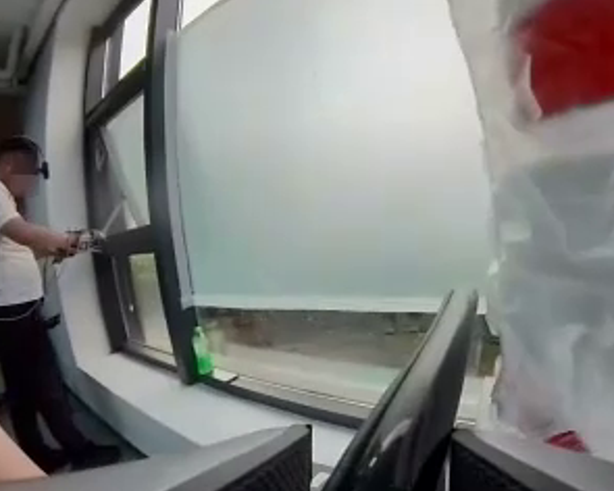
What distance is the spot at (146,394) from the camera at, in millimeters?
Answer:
1250 millimeters
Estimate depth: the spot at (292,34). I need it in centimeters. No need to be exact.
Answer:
93 centimeters
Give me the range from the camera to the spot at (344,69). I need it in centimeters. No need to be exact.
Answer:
83 centimeters
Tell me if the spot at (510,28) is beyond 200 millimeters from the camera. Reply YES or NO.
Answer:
NO
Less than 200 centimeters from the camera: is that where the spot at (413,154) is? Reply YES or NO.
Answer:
YES
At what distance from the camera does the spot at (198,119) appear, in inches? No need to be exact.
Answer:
48 inches
